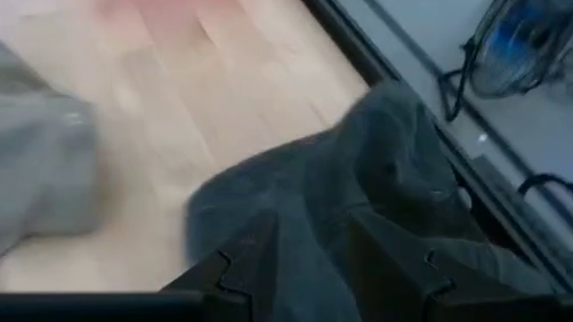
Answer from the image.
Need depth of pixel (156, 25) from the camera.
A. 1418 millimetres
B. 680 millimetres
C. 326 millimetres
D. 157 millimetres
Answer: C. 326 millimetres
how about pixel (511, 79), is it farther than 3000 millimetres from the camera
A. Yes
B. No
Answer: B. No
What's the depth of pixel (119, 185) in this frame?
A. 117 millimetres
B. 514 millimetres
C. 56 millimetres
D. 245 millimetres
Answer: D. 245 millimetres
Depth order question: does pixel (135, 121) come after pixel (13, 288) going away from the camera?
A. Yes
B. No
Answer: A. Yes
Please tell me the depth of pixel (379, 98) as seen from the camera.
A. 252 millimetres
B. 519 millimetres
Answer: A. 252 millimetres
